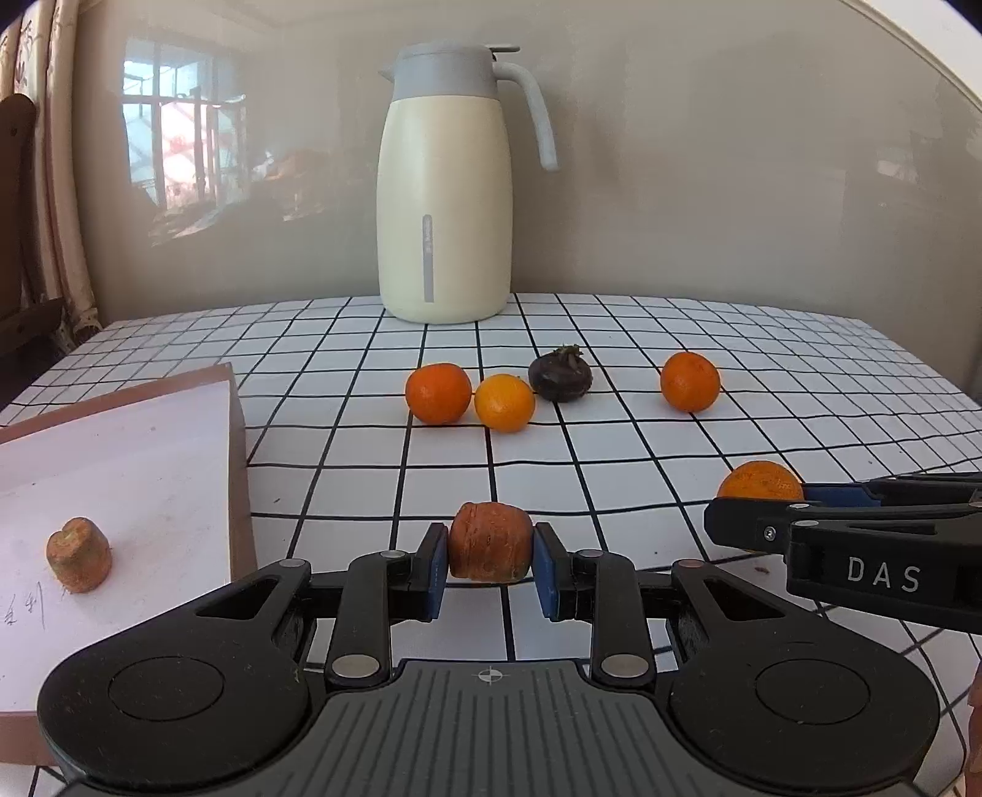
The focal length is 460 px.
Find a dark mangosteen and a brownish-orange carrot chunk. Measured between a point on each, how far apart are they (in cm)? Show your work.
Dark mangosteen: pixel (560, 377), depth ≈ 30.0 cm
Brownish-orange carrot chunk: pixel (490, 541), depth ≈ 14.2 cm
Difference across the image ≈ 8.2 cm
Depth difference = 30.0 − 14.2 = 15.8 cm
Straight-line distance = √(difference across the image² + depth difference²) = √(8.2² + 15.8²) = 17.8 cm
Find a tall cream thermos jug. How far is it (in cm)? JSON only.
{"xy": [444, 184], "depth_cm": 35.9}
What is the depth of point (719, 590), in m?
0.08
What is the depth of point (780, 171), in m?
0.47
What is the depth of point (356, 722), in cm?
4.8
